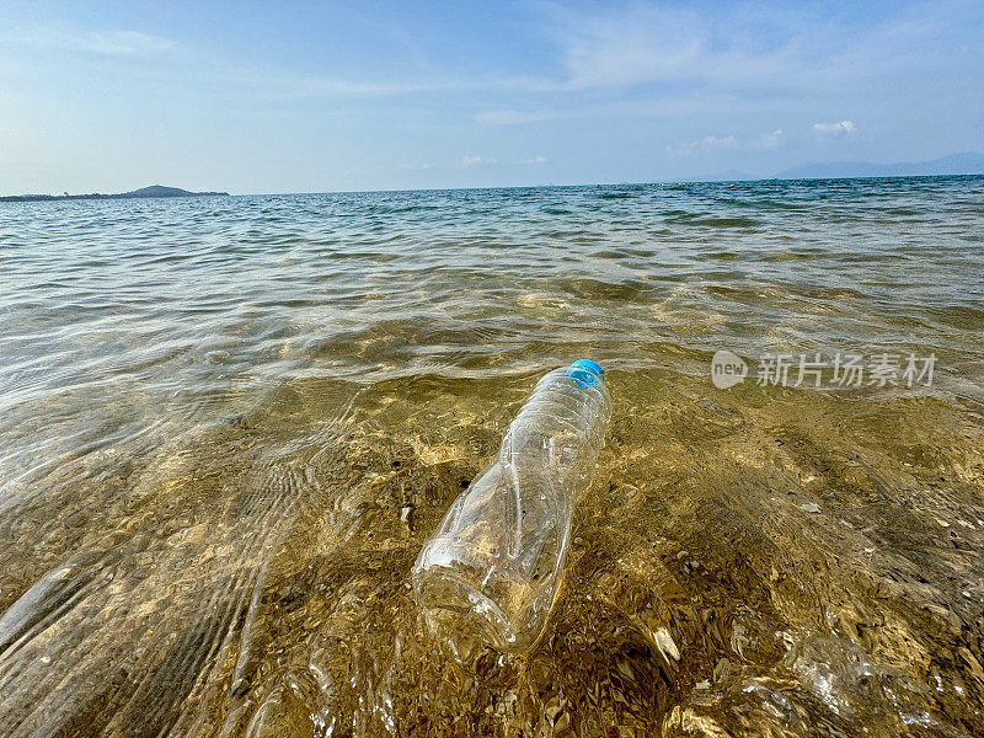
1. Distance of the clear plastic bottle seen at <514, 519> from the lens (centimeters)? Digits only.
30.6
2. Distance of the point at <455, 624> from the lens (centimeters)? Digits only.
23.4
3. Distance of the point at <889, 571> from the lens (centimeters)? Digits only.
24.2
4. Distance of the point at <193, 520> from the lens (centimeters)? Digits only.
28.4
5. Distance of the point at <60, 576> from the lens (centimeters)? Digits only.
25.4
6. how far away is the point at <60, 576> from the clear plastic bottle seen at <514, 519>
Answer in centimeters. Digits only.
21.8
